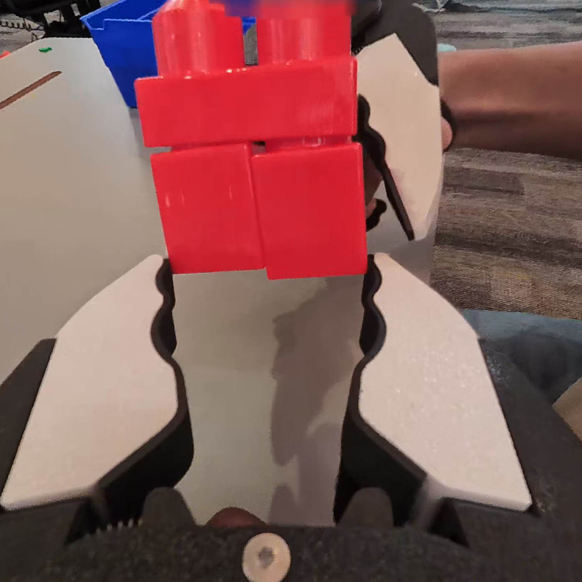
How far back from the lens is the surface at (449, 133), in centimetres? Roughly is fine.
The surface at (449, 133) sits about 19 cm away.

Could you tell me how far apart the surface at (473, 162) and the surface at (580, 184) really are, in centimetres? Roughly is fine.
About 38 cm, straight-line.

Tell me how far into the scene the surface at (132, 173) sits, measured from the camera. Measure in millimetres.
I'd estimate 396 mm.

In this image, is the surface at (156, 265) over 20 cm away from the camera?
No

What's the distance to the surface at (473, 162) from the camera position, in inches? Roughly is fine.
I'd say 65 in.

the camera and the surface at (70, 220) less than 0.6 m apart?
Yes

